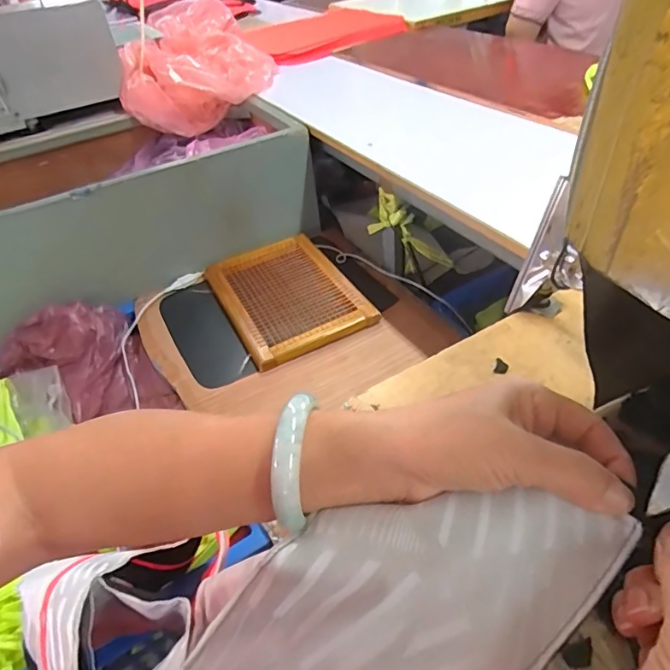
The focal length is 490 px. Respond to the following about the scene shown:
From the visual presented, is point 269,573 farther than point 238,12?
No

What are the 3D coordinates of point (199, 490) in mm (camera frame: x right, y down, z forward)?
(-72, 83, 258)

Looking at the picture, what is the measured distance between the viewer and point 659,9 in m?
0.159

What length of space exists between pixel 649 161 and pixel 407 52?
1625 mm

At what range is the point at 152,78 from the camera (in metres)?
1.083

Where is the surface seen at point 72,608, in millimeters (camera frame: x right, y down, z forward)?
(-215, 223, 399)

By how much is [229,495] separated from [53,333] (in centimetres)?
77.2

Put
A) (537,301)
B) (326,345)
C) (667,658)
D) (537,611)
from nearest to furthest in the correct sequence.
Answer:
(667,658) → (537,611) → (537,301) → (326,345)

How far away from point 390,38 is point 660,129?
5.104 feet

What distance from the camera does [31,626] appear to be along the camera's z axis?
435mm

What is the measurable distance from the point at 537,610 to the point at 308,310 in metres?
0.721

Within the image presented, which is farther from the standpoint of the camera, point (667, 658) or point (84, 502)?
point (84, 502)

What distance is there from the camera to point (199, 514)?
0.871 feet

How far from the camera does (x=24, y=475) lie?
261 millimetres

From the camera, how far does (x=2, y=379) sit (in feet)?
2.936

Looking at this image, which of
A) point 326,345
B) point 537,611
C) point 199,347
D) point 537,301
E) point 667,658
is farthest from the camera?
point 199,347

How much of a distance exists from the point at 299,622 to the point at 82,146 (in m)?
1.147

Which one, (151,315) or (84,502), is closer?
(84,502)

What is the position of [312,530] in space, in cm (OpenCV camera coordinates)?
(-1.2, 10.4, 26.0)

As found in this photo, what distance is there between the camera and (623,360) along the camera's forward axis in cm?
39.9

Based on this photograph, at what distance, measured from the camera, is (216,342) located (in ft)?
3.300

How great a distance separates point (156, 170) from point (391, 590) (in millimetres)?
855

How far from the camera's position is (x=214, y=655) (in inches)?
11.57
